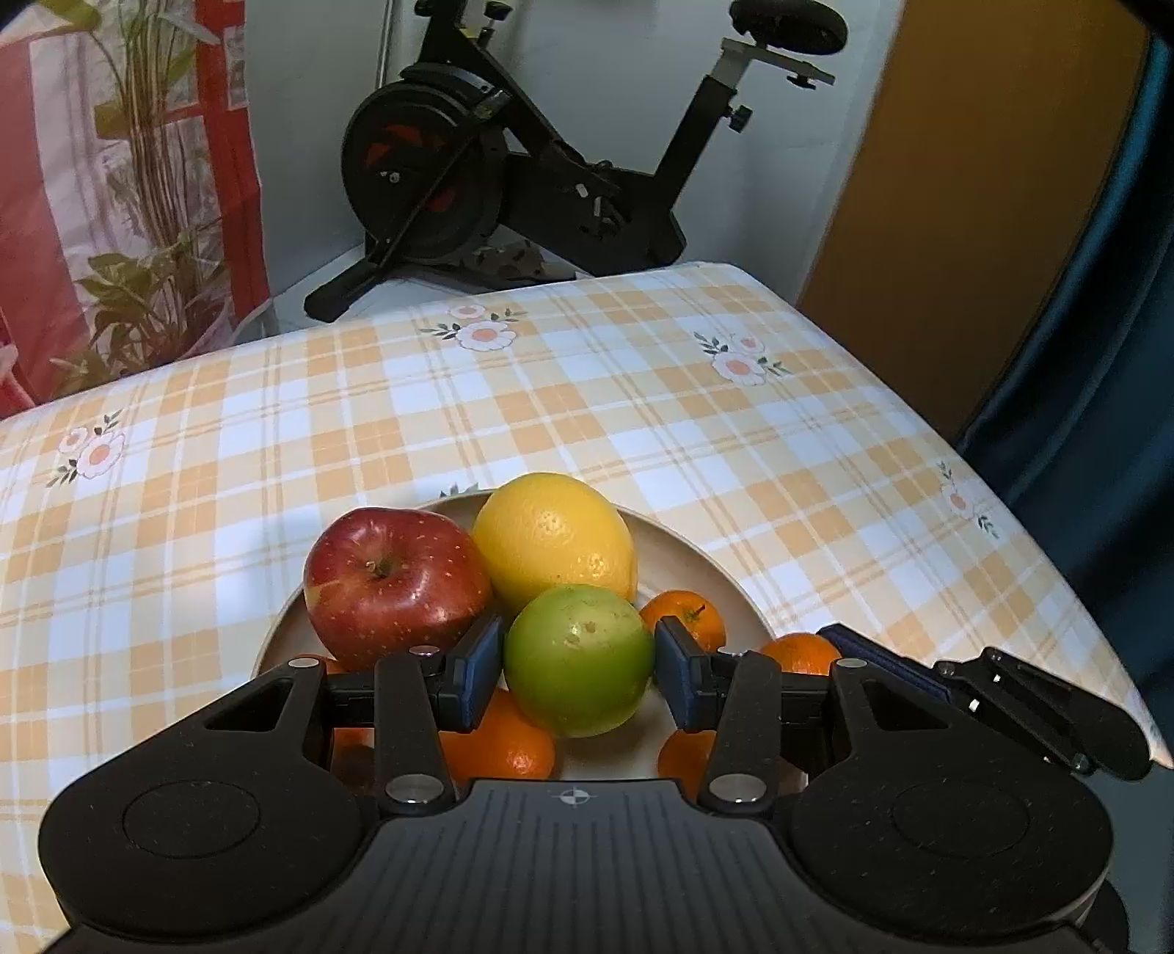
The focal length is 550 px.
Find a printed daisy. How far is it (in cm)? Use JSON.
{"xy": [483, 336], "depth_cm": 34.5}
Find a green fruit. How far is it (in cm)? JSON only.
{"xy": [577, 660], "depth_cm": 13.0}
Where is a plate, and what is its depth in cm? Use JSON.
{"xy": [670, 561], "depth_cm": 22.3}
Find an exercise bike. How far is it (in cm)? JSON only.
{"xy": [434, 177], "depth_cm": 101.5}
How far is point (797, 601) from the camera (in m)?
0.240
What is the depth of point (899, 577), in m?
0.256
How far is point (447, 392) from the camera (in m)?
0.305
